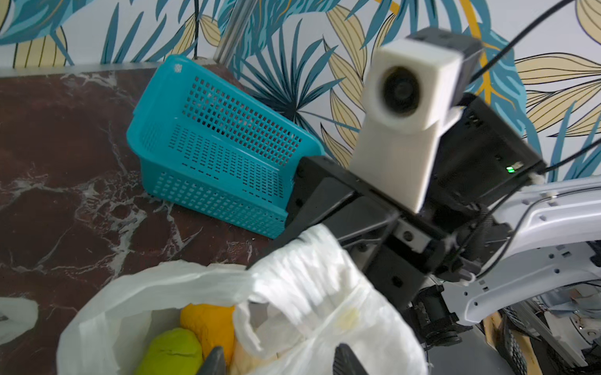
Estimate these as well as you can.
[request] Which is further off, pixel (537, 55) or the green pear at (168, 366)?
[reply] Pixel (537, 55) sits farther back.
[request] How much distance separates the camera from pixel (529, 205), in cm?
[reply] The depth is 28 centimeters.
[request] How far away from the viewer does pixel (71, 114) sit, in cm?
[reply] Around 39 centimeters.
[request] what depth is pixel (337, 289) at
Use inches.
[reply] Approximately 5 inches.
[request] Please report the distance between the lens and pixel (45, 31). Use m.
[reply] Roughly 0.40 meters.
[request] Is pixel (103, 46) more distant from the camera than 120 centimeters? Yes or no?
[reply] no
